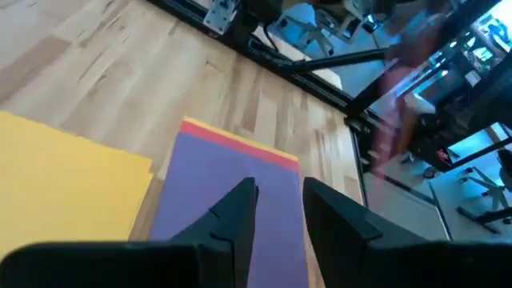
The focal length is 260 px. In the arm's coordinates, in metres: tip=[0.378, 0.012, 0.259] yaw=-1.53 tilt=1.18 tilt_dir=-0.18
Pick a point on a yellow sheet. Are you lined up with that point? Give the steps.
Yellow sheet: pixel (75, 181)
Going straight down, the gripper lands: below the picture
Error right in the picture ≈ -0.122 m
Error up in the picture ≈ 0.110 m
Picture right, in the arm's axes = (cos(yaw), sin(yaw)) = (cos(-1.53), sin(-1.53)) = (0.041, -0.999)
Picture up, in the arm's axes = (-sin(yaw), cos(yaw)) = (0.999, 0.041)
Move = error right × picture right + error up × picture up = -0.122 × (0.041, -0.999) + 0.110 × (0.999, 0.041) = (0.105, 0.126) m
New position = tip + move = (0.378, 0.012) + (0.105, 0.126) = (0.483, 0.138) m
Length of the move = √(0.105² + 0.126²) = 0.164 m
Lined up (within 0.02 m)? 0.164 ≥ 0.02, so no
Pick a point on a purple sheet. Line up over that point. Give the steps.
Purple sheet: pixel (209, 167)
Going straight down, the gripper lands: below the picture
Error right in the picture ≈ 0.027 m
Error up in the picture ≈ 0.192 m
Picture right, in the arm's axes = (cos(yaw), sin(yaw)) = (cos(-1.53), sin(-1.53)) = (0.041, -0.999)
Picture up, in the arm's axes = (-sin(yaw), cos(yaw)) = (0.999, 0.041)
Move = error right × picture right + error up × picture up = 0.027 × (0.041, -0.999) + 0.192 × (0.999, 0.041) = (0.193, -0.019) m
New position = tip + move = (0.378, 0.012) + (0.193, -0.019) = (0.571, -0.007) m
Length of the move = √(0.193² + (-0.019)²) = 0.194 m
Lined up before moving (within 0.02 m)? 0.194 ≥ 0.02, so no
